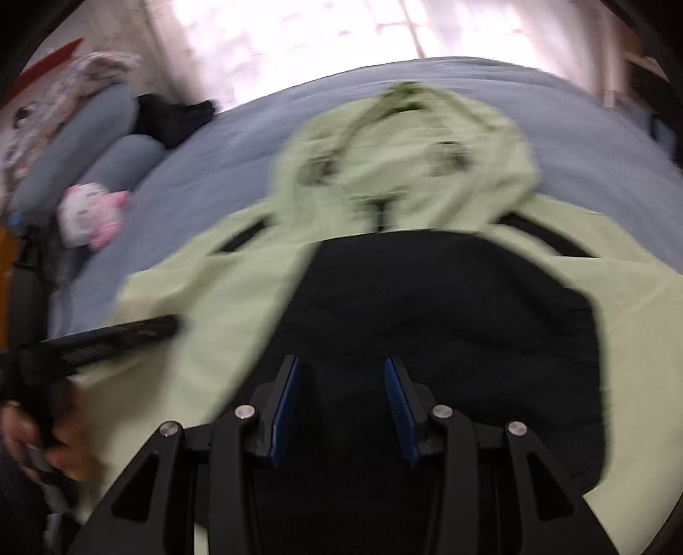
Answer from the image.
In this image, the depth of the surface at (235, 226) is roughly 23 cm.
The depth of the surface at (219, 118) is 73 cm.
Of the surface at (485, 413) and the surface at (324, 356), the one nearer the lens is the surface at (485, 413).
